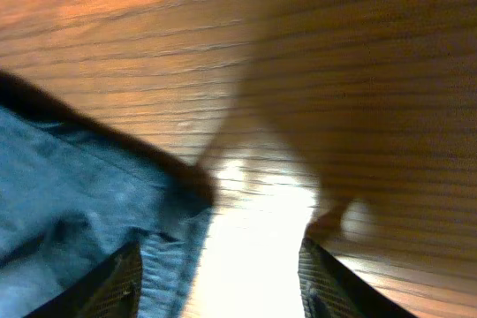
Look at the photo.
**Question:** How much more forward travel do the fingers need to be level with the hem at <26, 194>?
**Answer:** roughly 0.047 m

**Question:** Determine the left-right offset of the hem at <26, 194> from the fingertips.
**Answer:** left 0.094 m

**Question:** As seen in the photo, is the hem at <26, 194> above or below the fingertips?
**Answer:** above

